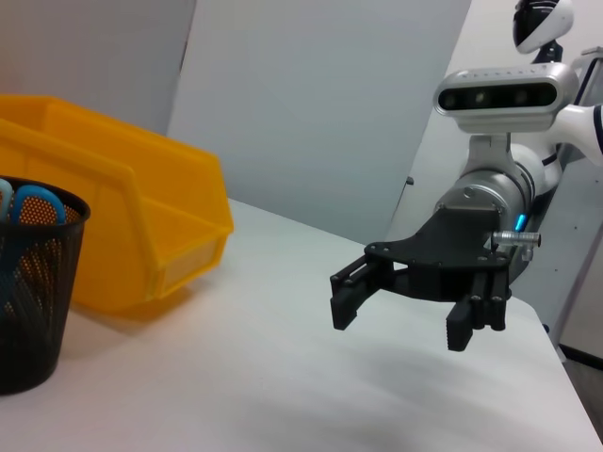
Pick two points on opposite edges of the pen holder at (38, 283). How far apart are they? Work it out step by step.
Physical size ≈ 11.9 cm
Edges: (45, 184), (45, 380)
Apparent size = 380 − 184 = 196 px
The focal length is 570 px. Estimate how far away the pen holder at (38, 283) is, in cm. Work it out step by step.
Distance from the camera = focal length × physical size / apparent size = 570 × 11.9 / 196 = 34.6 cm
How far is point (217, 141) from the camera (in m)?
0.917
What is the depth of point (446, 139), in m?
2.585
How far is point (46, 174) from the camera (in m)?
0.418
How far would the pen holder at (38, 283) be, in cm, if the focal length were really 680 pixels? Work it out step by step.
Distance from the camera = focal length × physical size / apparent size = 680 × 11.9 / 196 = 41.3 cm
